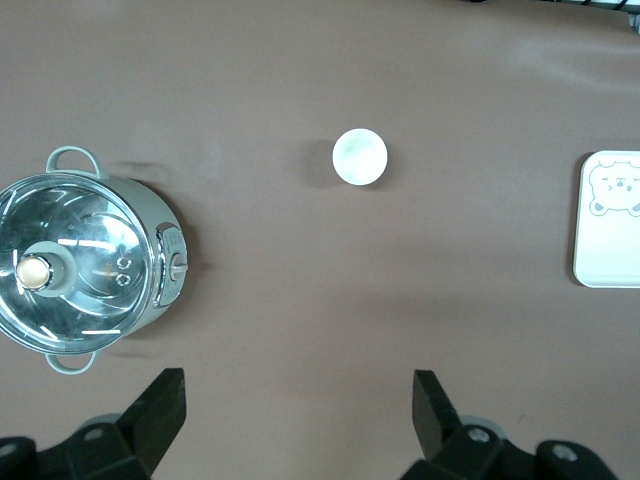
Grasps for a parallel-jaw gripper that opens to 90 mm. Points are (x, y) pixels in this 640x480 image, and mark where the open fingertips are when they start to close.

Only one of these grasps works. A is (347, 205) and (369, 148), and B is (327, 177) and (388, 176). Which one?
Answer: B

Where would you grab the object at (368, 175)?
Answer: [[333, 142], [381, 178]]

